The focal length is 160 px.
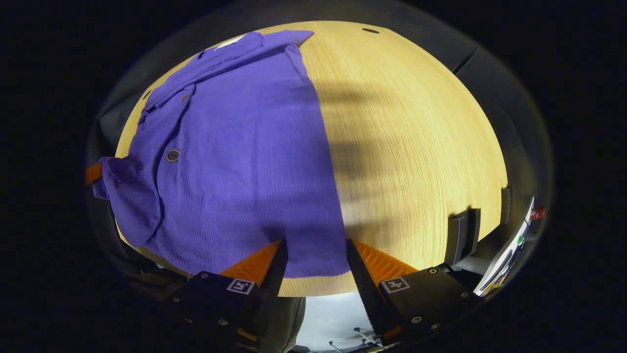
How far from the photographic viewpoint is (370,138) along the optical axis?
144mm

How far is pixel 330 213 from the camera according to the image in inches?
5.33

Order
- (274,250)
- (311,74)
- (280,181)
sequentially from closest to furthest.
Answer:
(274,250)
(280,181)
(311,74)

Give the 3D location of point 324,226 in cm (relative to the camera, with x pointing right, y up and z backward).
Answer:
(0.8, -4.5, -13.4)

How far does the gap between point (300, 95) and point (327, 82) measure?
0.04 meters

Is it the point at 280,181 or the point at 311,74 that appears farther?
the point at 311,74

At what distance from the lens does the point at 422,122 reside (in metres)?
0.15

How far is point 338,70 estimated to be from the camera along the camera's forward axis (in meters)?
0.16

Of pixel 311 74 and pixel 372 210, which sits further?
pixel 311 74

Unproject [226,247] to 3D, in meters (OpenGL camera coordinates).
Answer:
(-0.089, -0.075, -0.127)

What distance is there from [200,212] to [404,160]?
22.3 centimetres

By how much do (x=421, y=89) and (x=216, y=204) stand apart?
0.32 metres

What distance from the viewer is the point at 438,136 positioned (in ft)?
0.47

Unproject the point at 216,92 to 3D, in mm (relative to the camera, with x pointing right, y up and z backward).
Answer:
(-132, 135, -149)

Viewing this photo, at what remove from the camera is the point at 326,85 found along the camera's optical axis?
155mm

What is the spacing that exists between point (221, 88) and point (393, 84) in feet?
0.77

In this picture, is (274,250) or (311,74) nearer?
(274,250)

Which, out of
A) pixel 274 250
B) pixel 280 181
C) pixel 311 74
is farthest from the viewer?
pixel 311 74

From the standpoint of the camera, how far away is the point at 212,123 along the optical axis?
14.2 centimetres

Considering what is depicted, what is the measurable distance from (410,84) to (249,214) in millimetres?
284

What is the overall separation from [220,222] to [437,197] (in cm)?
23.2

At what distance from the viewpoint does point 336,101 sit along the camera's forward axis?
151 mm

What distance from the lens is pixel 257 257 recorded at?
0.344ft
